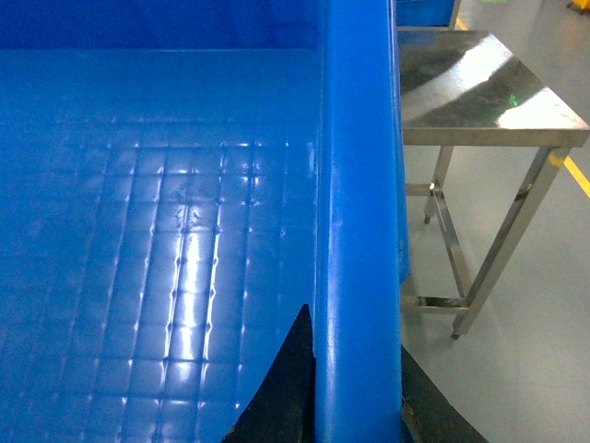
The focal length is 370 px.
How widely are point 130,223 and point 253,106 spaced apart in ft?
0.39

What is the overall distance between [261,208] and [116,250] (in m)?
0.10

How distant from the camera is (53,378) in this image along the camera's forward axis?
219mm

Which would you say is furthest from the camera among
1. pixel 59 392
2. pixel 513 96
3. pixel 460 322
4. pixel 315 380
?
pixel 460 322

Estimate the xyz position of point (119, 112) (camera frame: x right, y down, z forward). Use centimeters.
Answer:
(-13.6, -8.8, 27.4)

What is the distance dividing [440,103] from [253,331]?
71.1 cm

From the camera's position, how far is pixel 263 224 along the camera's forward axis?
0.793 feet

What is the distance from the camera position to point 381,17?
9.0 cm

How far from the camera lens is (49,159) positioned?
26.6 cm

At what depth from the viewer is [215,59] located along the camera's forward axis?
0.938 feet

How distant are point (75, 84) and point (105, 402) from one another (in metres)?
0.23

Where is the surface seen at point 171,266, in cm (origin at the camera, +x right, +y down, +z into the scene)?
(-8.4, 2.4, 23.7)

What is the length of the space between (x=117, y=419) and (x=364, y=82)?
0.22 m

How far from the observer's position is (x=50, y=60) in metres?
0.29

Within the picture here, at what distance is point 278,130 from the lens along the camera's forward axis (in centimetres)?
26.2

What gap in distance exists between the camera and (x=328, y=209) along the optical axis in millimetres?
75

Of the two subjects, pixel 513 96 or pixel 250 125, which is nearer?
pixel 250 125

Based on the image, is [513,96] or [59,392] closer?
[59,392]

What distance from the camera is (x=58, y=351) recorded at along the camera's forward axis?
224mm

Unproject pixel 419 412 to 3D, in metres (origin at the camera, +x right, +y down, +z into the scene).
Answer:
(0.020, 0.031, 0.062)

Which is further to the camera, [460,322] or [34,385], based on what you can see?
[460,322]

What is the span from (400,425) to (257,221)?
0.620ft

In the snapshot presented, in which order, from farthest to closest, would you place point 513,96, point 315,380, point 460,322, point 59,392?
point 460,322 > point 513,96 > point 59,392 > point 315,380
